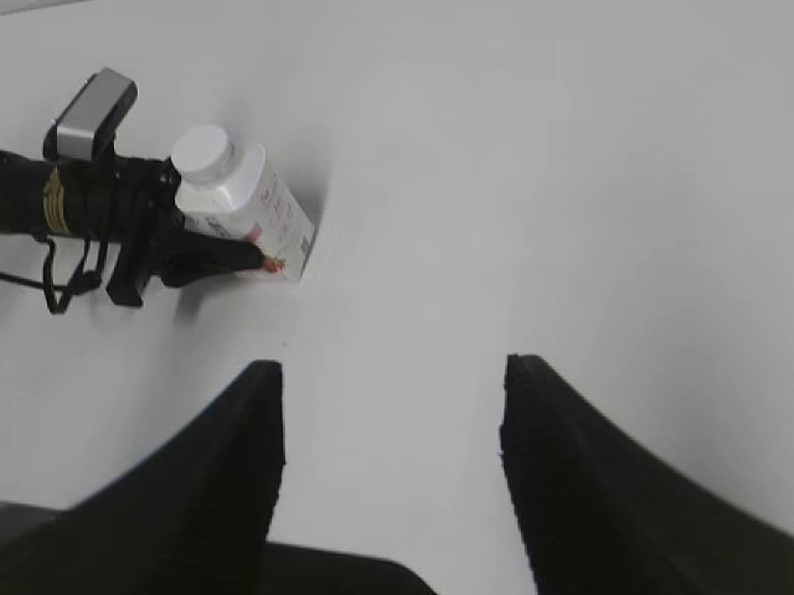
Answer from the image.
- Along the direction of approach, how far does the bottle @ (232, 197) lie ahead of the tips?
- 0.285 metres
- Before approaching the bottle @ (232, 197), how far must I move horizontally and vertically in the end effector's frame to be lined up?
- Left: 0.100 metres and down: 0.045 metres
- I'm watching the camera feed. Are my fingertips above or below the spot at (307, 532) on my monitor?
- Above
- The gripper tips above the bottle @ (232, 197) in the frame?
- No
